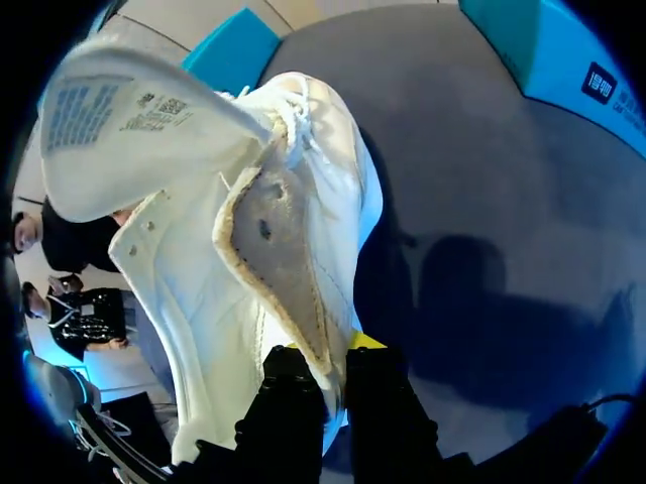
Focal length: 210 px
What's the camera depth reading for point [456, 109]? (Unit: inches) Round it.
6in
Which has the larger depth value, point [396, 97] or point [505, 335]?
point [396, 97]
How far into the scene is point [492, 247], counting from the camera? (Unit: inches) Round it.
5in
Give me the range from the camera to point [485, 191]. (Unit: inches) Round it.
6in
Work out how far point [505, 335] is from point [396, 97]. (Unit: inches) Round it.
10in
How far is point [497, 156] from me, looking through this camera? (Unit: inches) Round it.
5in
